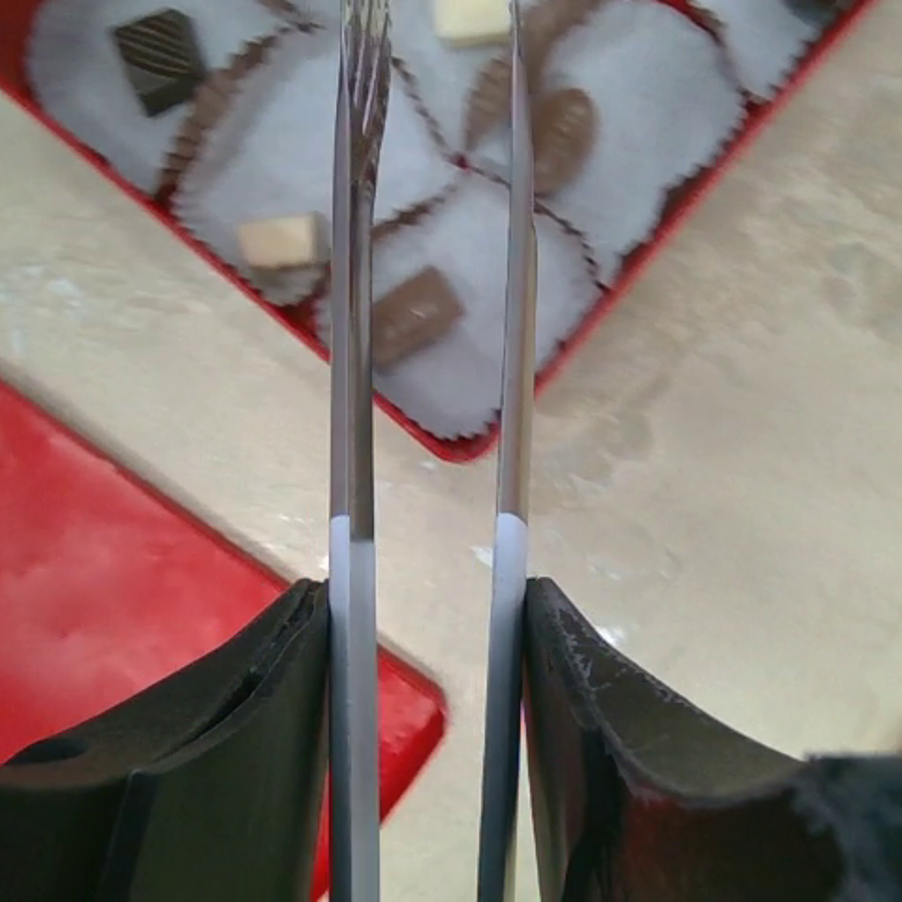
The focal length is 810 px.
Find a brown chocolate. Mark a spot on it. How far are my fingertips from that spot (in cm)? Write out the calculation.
Where the fingertips would meet: at (430, 595), depth ≈ 14.8 cm
Brown chocolate: at (562, 113), depth ≈ 27.2 cm
Forward = object depth − fingertip depth = 27.2 − 14.8 = 12.4 cm
Right of the fingertips ≈ 3.8 cm
Down from the fingertips ≈ -14.1 cm
Straight-line distance = √(forward² + right² + down²) = √(12.4² + 3.8² + (-14.1)²) = 19.2 cm
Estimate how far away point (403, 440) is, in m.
0.308
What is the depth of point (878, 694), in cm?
33.6
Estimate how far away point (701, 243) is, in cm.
30.3
